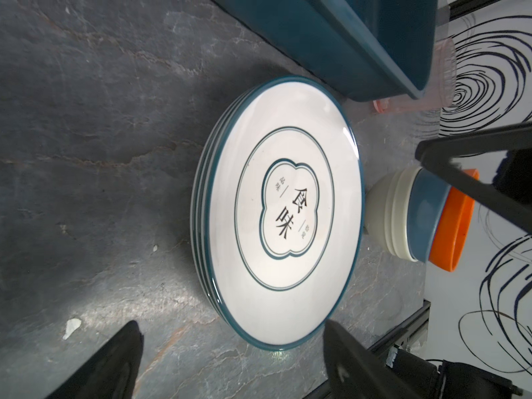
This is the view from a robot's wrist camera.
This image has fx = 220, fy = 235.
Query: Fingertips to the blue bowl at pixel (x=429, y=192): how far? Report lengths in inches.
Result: 10.6 inches
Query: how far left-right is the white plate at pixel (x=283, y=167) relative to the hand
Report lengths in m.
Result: Right: 0.046 metres
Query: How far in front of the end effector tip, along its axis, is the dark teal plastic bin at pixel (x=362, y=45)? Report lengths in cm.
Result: 12.1 centimetres
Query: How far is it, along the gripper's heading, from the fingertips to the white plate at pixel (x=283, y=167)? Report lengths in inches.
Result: 4.9 inches
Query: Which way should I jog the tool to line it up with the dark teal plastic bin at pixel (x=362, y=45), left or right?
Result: Right
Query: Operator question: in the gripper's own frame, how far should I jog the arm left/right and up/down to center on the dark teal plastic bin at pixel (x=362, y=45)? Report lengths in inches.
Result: Right: 3.6 inches; up: 4.3 inches
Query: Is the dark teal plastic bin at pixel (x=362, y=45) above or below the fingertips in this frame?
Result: Above
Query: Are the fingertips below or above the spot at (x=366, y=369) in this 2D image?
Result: Above
